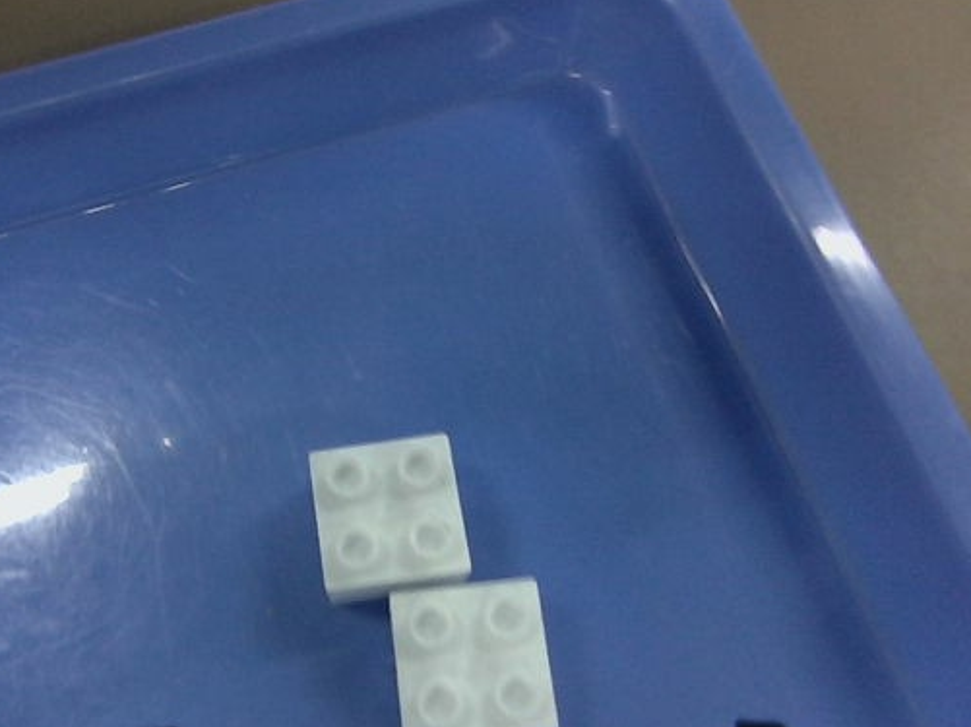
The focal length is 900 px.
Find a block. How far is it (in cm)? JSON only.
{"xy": [469, 640], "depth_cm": 19.1}
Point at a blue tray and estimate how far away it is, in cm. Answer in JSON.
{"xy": [504, 204], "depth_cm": 24.8}
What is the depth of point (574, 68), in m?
0.259
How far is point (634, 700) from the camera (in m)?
0.204
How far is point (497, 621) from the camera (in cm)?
19.2
